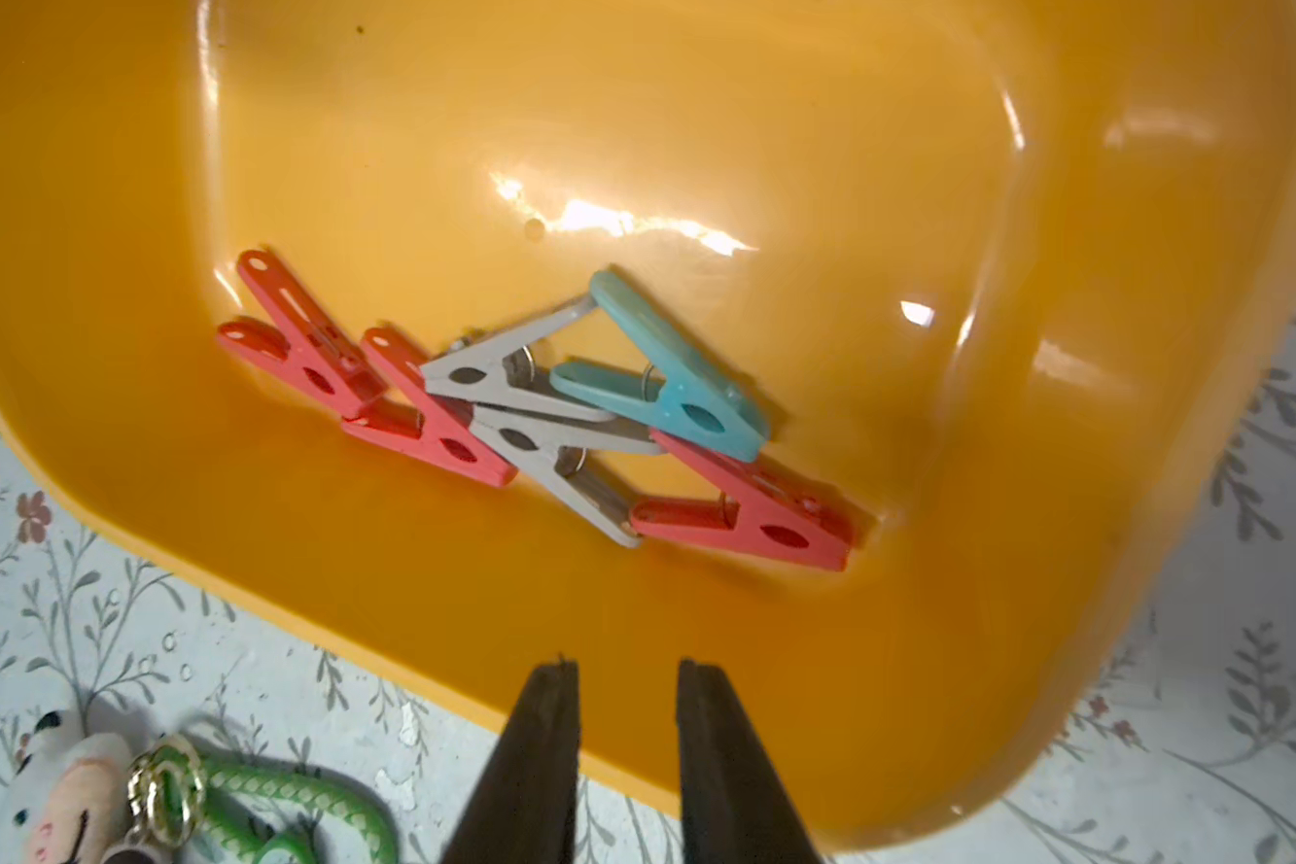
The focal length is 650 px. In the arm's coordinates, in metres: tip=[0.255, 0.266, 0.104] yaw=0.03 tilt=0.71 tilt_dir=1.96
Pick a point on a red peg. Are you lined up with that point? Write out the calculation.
Red peg: pixel (429, 430)
Going straight down, the gripper lands at: (713, 610)
Gap right in the picture ≈ -0.080 m
Gap up in the picture ≈ 0.042 m
Picture right, in the arm's axes = (cos(yaw), sin(yaw)) = (cos(0.03), sin(0.03)) = (1.000, 0.030)
Picture up, in the arm's axes = (-sin(yaw), cos(yaw)) = (-0.030, 1.000)
Move = gap right × picture right + gap up × picture up = -0.080 × (1.000, 0.030) + 0.042 × (-0.030, 1.000) = (-0.081, 0.040) m
Target = tip + move = (0.255, 0.266) + (-0.081, 0.040) = (0.174, 0.306) m
Distance to move = √((-0.081)² + 0.040²) = 0.090 m
Lined up (within 0.02 m)? 0.090 ≥ 0.02, so no
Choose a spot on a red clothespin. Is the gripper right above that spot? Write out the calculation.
Red clothespin: pixel (779, 523)
Going straight down, the gripper lands at: (713, 610)
Gap right in the picture ≈ 0.017 m
Gap up in the picture ≈ 0.020 m
Picture right, in the arm's axes = (cos(yaw), sin(yaw)) = (cos(0.03), sin(0.03)) = (1.000, 0.030)
Picture up, in the arm's axes = (-sin(yaw), cos(yaw)) = (-0.030, 1.000)
Move = gap right × picture right + gap up × picture up = 0.017 × (1.000, 0.030) + 0.020 × (-0.030, 1.000) = (0.016, 0.021) m
Target = tip + move = (0.255, 0.266) + (0.016, 0.021) = (0.271, 0.287) m
Distance to move = √(0.016² + 0.021²) = 0.026 m
Lined up (within 0.02 m)? 0.026 ≥ 0.02, so no
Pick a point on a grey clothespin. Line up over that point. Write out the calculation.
Grey clothespin: pixel (545, 446)
Going straight down, the gripper lands at: (713, 610)
Gap right in the picture ≈ -0.044 m
Gap up in the picture ≈ 0.037 m
Picture right, in the arm's axes = (cos(yaw), sin(yaw)) = (cos(0.03), sin(0.03)) = (1.000, 0.030)
Picture up, in the arm's axes = (-sin(yaw), cos(yaw)) = (-0.030, 1.000)
Move = gap right × picture right + gap up × picture up = -0.044 × (1.000, 0.030) + 0.037 × (-0.030, 1.000) = (-0.045, 0.036) m
Target = tip + move = (0.255, 0.266) + (-0.045, 0.036) = (0.210, 0.302) m
Distance to move = √((-0.045)² + 0.036²) = 0.058 m
Lined up before the move (within 0.02 m)? 0.058 ≥ 0.02, so no
